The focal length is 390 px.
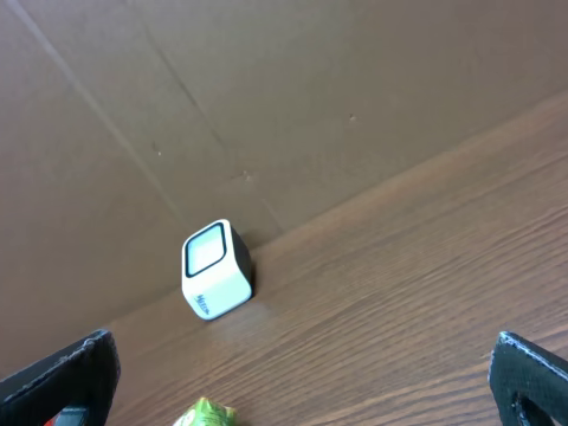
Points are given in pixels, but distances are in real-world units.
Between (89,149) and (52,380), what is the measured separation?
65.1cm

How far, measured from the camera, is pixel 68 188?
2.245ft

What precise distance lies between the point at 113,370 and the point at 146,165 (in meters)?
0.597

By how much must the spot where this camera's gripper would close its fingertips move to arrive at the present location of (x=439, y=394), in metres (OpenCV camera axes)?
(0.109, 0.098, 0.178)

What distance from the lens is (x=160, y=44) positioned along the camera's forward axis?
563 mm

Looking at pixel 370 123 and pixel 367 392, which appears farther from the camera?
pixel 370 123

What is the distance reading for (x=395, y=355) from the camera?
12.78 inches

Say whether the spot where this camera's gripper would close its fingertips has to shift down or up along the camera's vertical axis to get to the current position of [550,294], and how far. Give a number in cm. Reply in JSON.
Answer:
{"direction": "down", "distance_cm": 2.9}

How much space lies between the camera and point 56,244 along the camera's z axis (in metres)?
0.740

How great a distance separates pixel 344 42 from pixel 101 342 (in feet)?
1.768

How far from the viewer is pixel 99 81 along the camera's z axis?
1.953 feet

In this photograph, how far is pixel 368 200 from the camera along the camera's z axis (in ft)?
1.962

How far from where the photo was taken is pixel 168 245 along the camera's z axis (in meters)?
0.716

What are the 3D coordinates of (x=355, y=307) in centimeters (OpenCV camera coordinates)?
(7.7, 10.0, 40.7)

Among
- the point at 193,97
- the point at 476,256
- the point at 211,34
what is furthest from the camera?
the point at 193,97

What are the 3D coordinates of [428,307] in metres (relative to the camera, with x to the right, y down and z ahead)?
(0.135, 0.087, 0.349)

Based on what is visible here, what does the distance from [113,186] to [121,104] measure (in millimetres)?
145

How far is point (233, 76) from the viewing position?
0.573m

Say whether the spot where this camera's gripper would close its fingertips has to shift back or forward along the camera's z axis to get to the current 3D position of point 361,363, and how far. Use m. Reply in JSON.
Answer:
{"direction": "forward", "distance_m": 0.244}

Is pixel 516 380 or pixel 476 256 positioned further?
pixel 476 256

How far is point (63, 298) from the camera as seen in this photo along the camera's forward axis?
0.800 meters

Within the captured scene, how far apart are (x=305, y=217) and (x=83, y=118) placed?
1.289 feet

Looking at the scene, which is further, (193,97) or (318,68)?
(193,97)

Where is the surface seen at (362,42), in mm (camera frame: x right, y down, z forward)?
(112, -242, 535)

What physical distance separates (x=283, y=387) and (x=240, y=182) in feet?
1.186

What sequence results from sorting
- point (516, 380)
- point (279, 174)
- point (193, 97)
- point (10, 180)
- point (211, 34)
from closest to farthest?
point (516, 380) < point (211, 34) < point (193, 97) < point (279, 174) < point (10, 180)

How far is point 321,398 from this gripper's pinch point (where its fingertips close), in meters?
0.271
